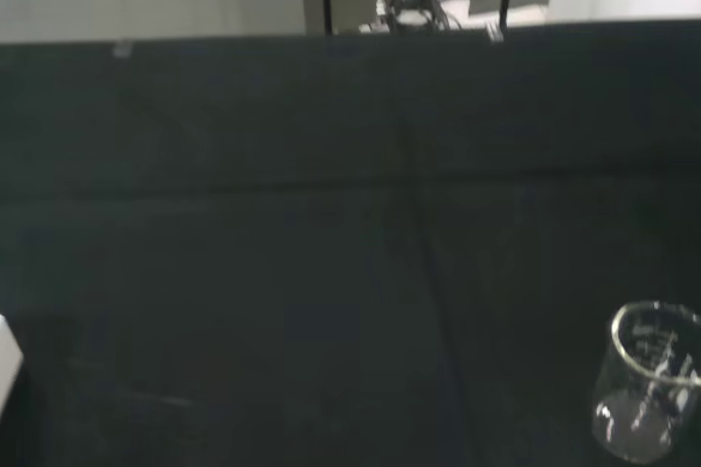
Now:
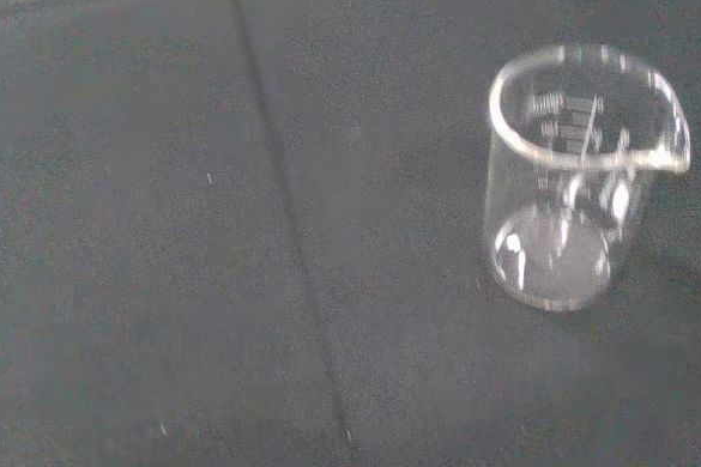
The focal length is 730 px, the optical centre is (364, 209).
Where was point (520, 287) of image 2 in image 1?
[608, 441]
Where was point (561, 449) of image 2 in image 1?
out of view
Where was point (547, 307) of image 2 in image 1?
[625, 457]
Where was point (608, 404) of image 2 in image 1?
out of view
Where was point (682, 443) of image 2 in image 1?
out of view
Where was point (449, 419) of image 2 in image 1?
out of view
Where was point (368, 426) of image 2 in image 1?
out of view
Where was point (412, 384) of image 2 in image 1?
out of view
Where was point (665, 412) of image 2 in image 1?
out of view
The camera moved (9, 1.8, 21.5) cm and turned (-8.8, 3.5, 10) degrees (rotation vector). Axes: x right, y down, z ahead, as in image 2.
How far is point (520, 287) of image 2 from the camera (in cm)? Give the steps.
Same point in image 1: (608, 441)
Lens distortion: small
Corrected for the turn = (608, 441) rotated by (8.8, -3.5, -10) degrees = (578, 281)
Parallax in x = 578 - 520 = 58 px
Pixels from centre = 578 - 364 = 214 px
Depth = (focal length * move right - pixels from centre * move ahead) / parallax = (730 * 9 - 214 * 21.5) / 58 = (6570 - 4601) / 58 = 1969 / 58 = 33.9 cm
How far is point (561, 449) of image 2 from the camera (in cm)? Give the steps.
Same point in image 1: out of view, so can't triangulate
Depth: about 30.2 cm
